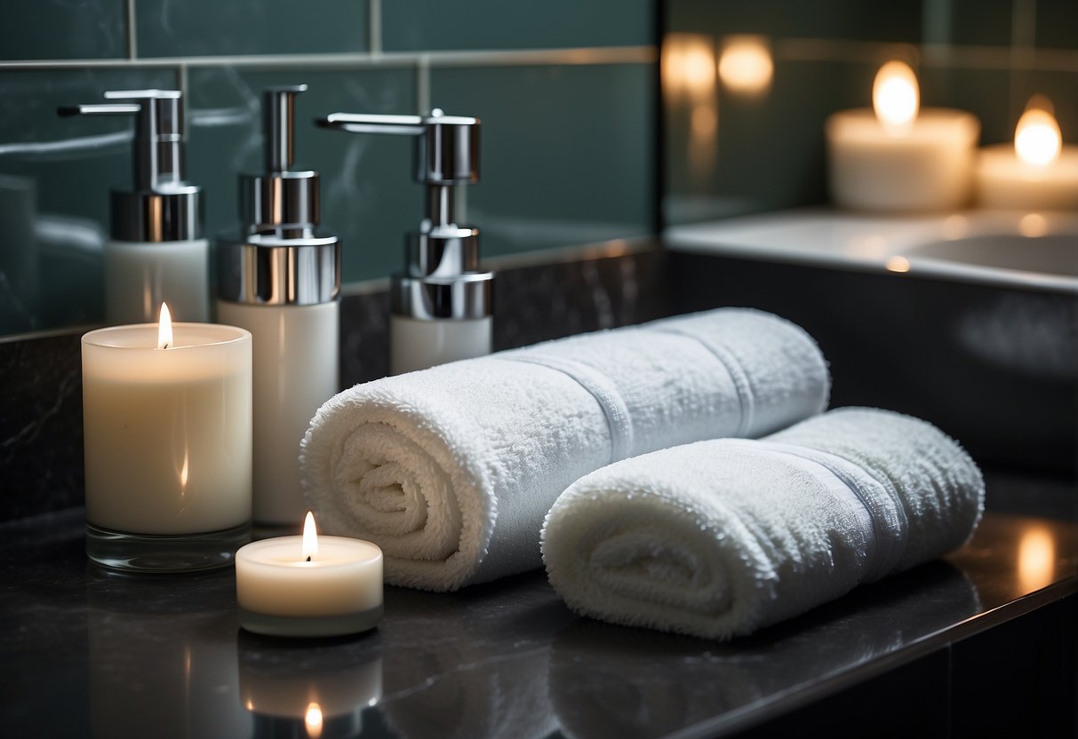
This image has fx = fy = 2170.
| the soap dispenser @ <282, 308>_width | 2 inches |
| the soap dispenser @ <282, 308> estimated length | 8 inches |
